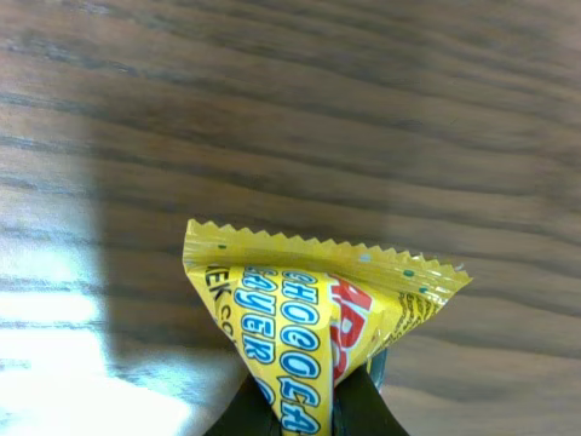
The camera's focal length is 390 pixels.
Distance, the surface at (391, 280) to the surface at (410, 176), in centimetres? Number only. 3.9
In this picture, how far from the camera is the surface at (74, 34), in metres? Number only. 0.084
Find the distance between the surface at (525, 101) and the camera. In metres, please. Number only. 0.109
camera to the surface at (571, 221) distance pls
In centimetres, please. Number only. 12.1
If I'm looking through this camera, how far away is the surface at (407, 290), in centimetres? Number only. 7.9
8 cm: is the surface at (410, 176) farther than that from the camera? yes
